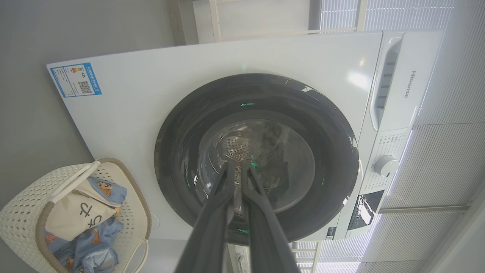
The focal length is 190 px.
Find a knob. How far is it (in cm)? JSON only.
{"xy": [386, 165], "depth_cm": 46.8}
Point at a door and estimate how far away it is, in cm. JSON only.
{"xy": [322, 124], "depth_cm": 39.3}
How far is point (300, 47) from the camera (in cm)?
34.9
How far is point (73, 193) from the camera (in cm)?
41.3
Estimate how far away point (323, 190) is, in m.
0.456
